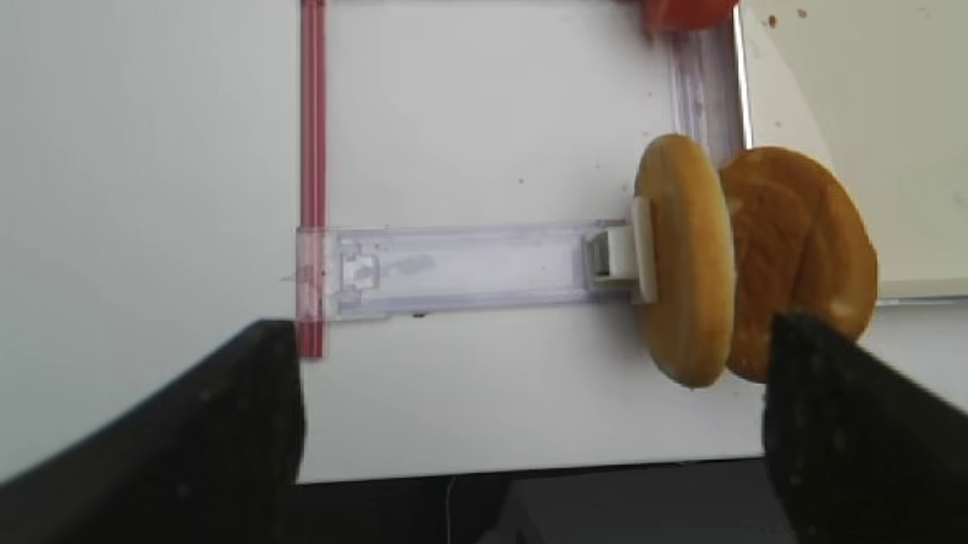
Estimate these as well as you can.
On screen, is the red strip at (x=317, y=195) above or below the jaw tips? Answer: Above
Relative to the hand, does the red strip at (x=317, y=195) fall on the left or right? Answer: Left
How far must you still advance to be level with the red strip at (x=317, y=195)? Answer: 214 millimeters
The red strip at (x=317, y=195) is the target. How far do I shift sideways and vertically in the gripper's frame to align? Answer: 88 millimeters to the left, 58 millimeters down
